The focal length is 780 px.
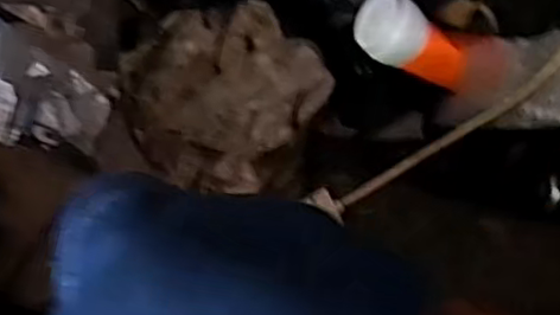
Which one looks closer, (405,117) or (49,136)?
(49,136)

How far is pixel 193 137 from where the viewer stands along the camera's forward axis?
69.3 centimetres

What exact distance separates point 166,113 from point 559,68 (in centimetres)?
34.9

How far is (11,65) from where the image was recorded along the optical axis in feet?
2.159

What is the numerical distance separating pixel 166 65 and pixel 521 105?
323mm

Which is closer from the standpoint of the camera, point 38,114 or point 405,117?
point 38,114

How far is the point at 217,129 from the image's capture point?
68.6cm

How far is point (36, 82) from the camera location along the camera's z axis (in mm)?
669

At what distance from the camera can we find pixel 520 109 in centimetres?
73.4

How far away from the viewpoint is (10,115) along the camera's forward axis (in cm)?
66.2

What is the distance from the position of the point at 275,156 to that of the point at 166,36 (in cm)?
14.4

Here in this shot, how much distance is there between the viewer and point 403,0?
2.184 feet

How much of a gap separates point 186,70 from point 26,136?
156 mm

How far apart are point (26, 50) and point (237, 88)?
0.626 ft

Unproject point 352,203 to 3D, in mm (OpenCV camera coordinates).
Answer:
(66, 42, 731)

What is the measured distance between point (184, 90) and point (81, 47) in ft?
0.337

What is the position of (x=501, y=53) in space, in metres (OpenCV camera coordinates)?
(0.187, -0.088, 0.691)

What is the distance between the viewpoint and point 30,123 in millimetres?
682

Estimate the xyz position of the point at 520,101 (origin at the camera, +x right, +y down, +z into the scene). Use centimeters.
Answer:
(21.4, -5.1, 73.0)

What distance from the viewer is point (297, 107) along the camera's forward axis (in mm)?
690

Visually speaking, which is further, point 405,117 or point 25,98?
point 405,117
